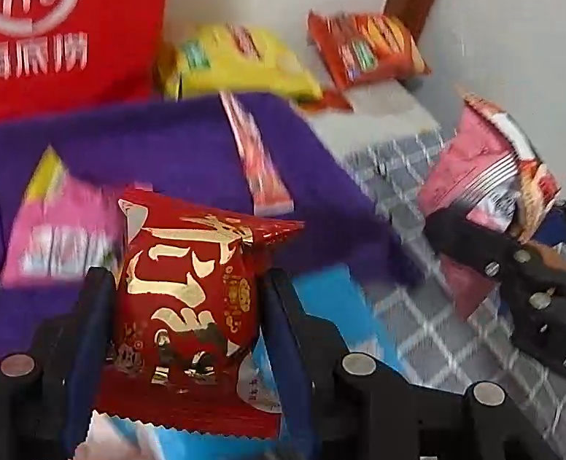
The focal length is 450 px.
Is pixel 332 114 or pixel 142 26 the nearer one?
pixel 142 26

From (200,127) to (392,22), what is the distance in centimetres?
38.2

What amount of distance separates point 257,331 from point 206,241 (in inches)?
1.05

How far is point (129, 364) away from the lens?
0.10m

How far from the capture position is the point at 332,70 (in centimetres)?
55.7

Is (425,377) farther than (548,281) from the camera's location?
Yes

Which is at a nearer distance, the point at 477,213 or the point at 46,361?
the point at 46,361

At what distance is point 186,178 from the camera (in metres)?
0.37

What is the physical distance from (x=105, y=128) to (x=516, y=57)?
1.869 feet

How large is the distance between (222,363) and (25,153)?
309 mm

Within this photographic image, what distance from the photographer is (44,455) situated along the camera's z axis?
62 millimetres

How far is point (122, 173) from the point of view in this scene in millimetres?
355

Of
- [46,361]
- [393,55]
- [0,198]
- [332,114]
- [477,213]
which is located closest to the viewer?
[46,361]

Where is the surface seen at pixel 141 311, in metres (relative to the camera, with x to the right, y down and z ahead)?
(-0.033, 0.020, 0.101)

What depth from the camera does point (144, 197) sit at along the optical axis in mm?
128

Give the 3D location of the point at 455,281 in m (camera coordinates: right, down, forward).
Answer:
(0.079, 0.025, 0.193)

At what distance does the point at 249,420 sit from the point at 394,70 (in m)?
0.58

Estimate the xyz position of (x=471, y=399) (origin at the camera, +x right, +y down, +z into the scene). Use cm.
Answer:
(3.6, 3.2, 7.5)

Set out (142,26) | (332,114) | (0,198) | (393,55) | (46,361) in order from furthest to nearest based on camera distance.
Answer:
1. (393,55)
2. (332,114)
3. (142,26)
4. (0,198)
5. (46,361)

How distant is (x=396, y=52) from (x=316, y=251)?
1.222 ft

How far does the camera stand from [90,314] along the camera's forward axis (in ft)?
0.29

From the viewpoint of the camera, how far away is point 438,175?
185 millimetres

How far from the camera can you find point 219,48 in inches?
17.39
